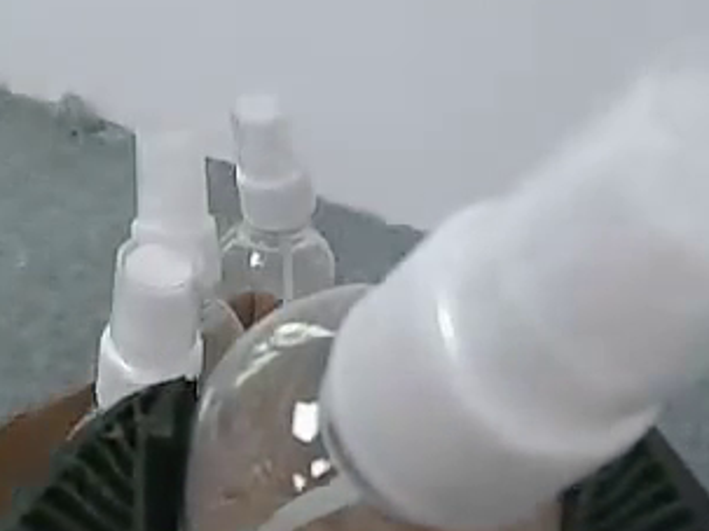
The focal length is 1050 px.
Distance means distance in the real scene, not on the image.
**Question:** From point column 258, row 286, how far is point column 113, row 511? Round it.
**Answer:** About 24 cm

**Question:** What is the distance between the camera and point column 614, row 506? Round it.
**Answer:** About 10 cm

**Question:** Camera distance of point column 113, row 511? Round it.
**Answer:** About 11 cm

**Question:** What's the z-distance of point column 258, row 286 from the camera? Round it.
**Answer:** About 34 cm

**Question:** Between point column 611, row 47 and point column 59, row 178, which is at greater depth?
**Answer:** Point column 59, row 178

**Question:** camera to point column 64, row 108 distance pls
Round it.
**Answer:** About 63 cm

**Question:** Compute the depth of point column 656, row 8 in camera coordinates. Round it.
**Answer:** About 45 cm

